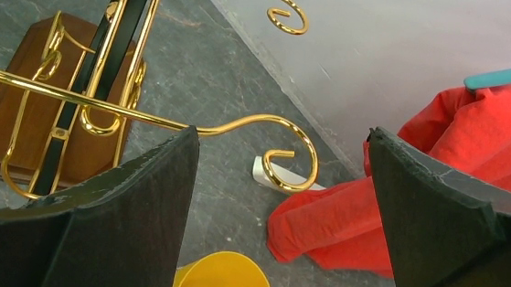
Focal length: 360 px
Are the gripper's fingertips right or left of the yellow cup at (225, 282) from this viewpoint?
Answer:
right
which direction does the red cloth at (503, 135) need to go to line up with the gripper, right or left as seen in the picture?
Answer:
left
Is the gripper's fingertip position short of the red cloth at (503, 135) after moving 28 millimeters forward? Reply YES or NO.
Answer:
YES
